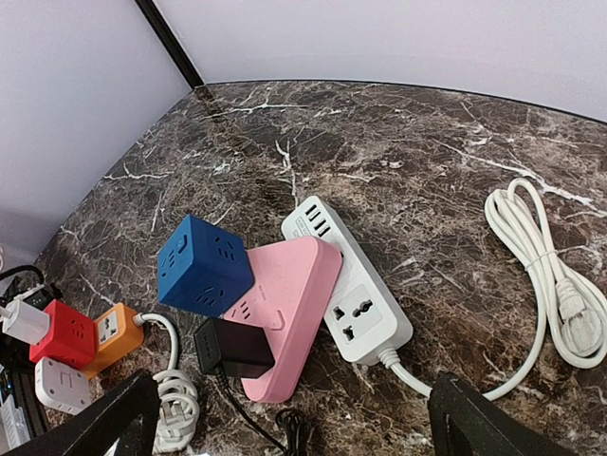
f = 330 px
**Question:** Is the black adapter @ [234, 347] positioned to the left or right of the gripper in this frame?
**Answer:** Left.

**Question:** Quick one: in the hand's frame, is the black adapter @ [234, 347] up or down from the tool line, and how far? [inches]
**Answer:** Down 2.8 inches.

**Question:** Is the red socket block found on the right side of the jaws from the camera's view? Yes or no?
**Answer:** No.

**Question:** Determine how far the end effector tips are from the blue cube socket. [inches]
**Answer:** 6.4 inches.

